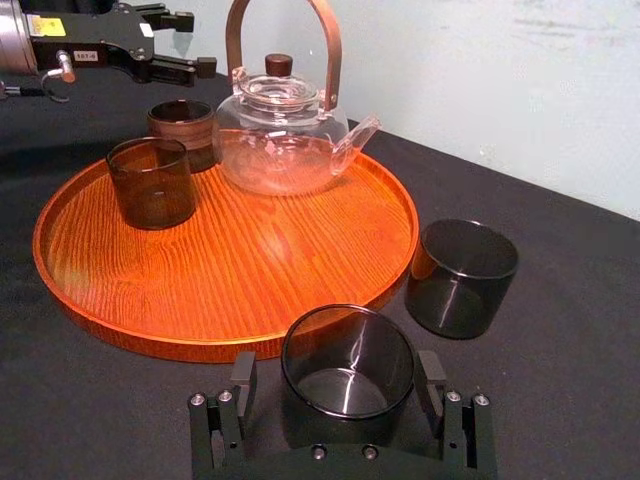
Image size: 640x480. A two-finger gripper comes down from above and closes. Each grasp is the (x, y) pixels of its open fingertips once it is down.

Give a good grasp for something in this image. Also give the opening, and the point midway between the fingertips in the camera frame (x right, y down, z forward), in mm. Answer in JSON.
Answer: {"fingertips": [[100, 191], [203, 175]], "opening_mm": 87, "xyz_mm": [-151, -57, 351]}

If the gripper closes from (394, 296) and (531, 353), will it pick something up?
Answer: No

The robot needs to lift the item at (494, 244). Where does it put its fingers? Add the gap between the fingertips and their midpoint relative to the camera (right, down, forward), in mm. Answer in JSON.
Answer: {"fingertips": [[399, 255], [519, 300]], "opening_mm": 88, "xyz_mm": [97, 22, 283]}

